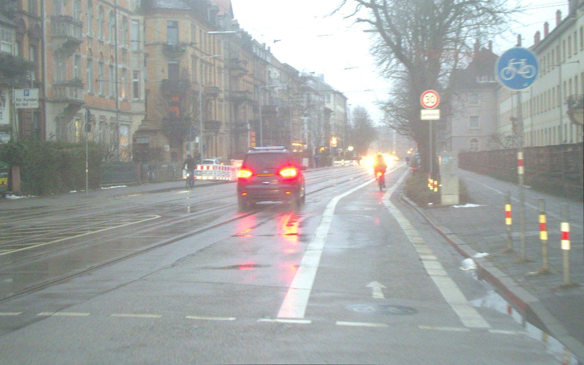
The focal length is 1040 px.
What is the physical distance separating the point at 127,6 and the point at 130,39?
7.69 ft

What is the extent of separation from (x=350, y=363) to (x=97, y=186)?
36.3 m

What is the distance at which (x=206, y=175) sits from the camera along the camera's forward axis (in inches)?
2714

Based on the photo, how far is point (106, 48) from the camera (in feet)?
233

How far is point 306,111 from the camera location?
33762 mm

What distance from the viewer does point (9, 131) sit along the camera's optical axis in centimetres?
4123

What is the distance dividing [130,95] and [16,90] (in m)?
34.8

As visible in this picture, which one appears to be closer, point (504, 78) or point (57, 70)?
point (504, 78)

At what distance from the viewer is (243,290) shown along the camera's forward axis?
39.5 feet

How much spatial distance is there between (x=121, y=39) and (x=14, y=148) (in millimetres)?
35586

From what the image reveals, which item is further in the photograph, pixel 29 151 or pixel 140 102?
pixel 140 102

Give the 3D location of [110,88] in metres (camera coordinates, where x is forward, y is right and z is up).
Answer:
(72.48, -12.49, 6.26)

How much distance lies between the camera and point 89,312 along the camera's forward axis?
33.6 feet

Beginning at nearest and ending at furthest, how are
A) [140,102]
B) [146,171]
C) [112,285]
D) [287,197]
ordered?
[112,285]
[287,197]
[146,171]
[140,102]

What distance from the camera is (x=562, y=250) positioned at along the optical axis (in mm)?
14130

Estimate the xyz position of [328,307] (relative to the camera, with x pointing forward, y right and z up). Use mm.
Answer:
(10861, 400, -1332)

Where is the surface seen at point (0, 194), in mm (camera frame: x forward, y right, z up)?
(40634, -11308, -616)

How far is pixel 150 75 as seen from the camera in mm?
79638

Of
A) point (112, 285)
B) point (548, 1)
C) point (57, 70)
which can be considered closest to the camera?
point (112, 285)

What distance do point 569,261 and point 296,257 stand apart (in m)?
4.03

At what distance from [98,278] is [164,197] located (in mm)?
56006

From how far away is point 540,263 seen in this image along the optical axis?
1408 centimetres

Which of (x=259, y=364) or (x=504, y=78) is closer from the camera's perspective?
(x=259, y=364)
